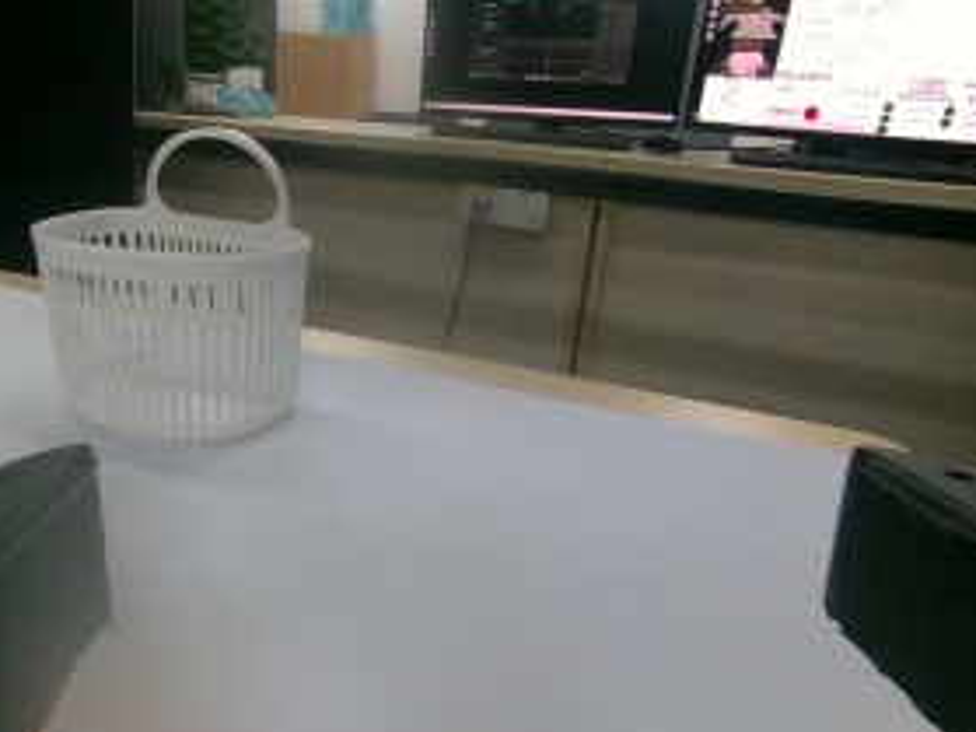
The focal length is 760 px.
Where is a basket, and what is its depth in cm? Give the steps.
Location: (173, 313)
Edges: (50, 315), (304, 268)
Apparent size = sqrt((304 - 50)^2 + (315 - 268)^2) = 258 px
Physical size ≈ 12.6 cm
Depth = focal length * physical size / apparent size = 760 * 12.6 / 258 = 37.1 cm
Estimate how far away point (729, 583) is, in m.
0.285
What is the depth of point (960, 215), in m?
1.054
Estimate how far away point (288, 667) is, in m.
0.237
